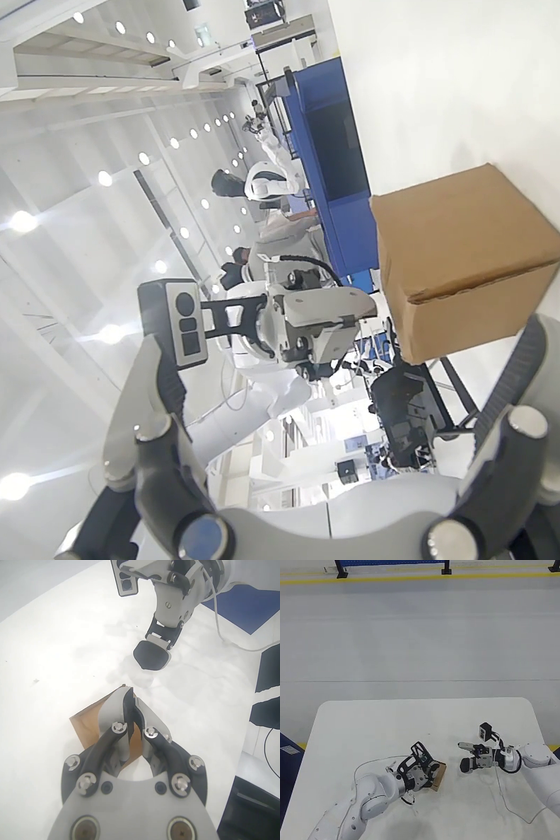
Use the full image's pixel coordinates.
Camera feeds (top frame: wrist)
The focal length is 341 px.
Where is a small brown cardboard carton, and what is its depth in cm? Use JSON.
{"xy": [467, 254], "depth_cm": 17.1}
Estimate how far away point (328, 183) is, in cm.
113.1
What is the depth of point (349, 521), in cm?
45.3
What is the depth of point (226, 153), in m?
7.088
